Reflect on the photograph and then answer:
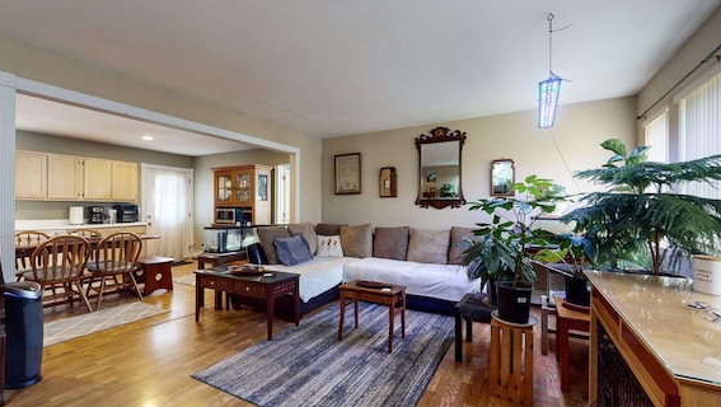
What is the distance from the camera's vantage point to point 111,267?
155 inches

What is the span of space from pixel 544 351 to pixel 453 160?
8.83ft

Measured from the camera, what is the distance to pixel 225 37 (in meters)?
2.31

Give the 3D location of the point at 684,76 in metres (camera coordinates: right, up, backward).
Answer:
(2.47, 0.96, -2.29)

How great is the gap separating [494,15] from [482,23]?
96 mm

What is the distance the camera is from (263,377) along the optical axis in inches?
88.2

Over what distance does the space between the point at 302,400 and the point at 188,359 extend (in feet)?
3.76

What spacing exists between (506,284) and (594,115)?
290 cm

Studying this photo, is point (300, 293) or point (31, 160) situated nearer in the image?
point (300, 293)

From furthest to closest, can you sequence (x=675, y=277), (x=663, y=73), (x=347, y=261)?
(x=347, y=261) → (x=663, y=73) → (x=675, y=277)

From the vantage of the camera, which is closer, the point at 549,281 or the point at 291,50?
the point at 291,50

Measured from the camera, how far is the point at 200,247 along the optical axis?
726 cm

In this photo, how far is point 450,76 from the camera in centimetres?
296

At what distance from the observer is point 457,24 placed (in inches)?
82.6

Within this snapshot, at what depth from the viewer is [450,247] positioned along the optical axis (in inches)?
165

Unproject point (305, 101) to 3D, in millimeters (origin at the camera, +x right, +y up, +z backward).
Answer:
(-634, 1208, -3684)

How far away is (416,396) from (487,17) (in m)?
2.52

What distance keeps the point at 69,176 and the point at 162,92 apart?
3612 millimetres

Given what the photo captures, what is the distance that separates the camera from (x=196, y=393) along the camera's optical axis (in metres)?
2.05

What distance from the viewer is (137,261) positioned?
14.0 feet

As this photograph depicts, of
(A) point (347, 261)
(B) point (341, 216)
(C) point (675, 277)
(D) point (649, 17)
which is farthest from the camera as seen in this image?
(B) point (341, 216)

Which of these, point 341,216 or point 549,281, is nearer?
point 549,281

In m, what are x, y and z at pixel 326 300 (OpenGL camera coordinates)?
(-0.42, -1.24, -3.93)
